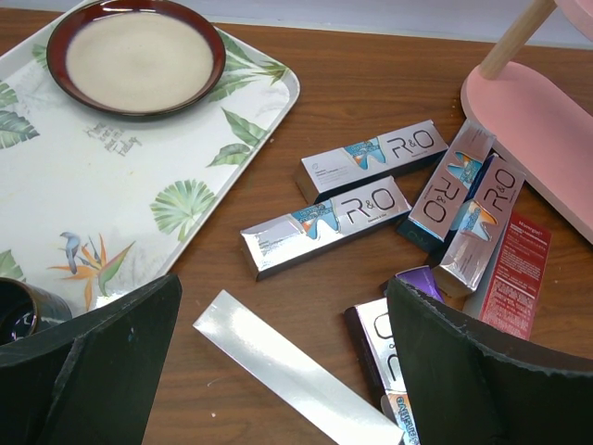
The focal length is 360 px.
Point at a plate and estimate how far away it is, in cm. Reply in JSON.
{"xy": [128, 57], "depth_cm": 44.6}
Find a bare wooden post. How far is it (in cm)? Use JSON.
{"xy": [507, 46], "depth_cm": 48.7}
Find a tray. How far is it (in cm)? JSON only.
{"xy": [107, 195], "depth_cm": 38.1}
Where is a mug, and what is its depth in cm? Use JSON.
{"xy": [33, 300], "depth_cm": 25.9}
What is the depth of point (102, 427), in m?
0.089
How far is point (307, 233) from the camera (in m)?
0.368
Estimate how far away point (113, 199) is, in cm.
38.0
